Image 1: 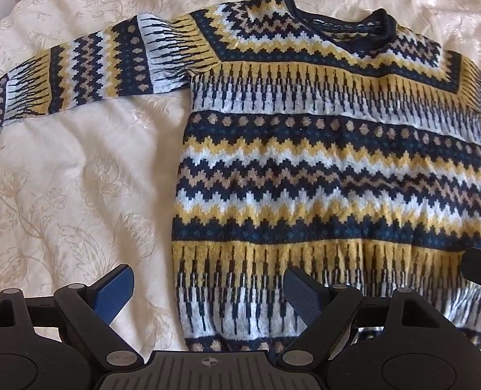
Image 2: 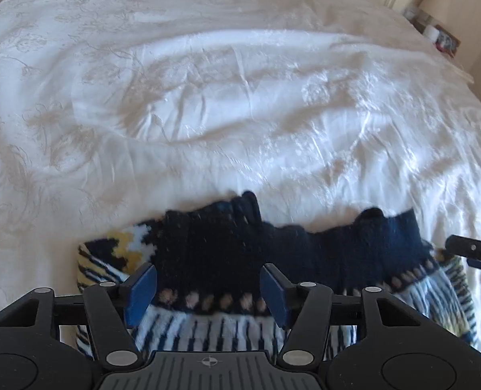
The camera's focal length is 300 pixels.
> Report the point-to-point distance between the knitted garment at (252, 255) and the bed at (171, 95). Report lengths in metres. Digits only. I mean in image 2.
0.22
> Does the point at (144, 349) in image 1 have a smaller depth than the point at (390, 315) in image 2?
No.
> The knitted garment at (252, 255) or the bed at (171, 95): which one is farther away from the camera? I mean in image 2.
bed
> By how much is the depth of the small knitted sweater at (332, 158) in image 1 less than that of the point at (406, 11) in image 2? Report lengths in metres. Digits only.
1.11
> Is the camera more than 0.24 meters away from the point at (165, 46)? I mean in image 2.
Yes.
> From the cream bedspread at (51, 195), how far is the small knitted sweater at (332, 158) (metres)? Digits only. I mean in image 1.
0.32
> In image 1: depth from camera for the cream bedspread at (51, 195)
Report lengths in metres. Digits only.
0.30
